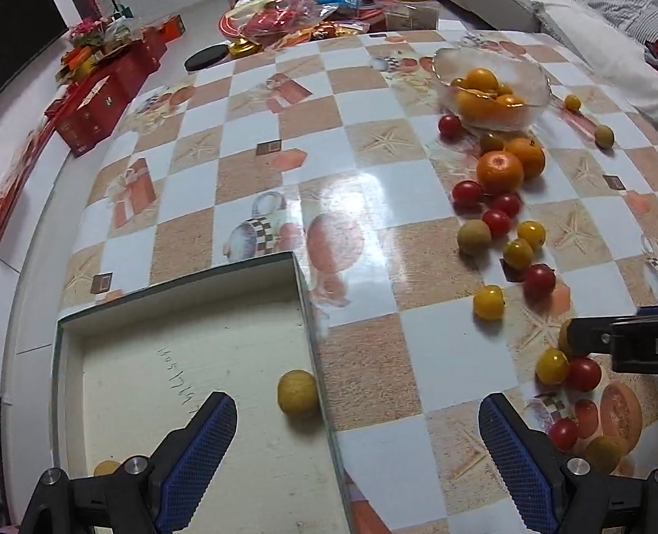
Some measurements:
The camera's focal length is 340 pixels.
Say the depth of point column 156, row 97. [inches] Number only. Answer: 16.8
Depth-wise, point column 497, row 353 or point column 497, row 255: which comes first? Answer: point column 497, row 353
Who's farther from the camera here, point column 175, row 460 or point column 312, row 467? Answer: point column 312, row 467
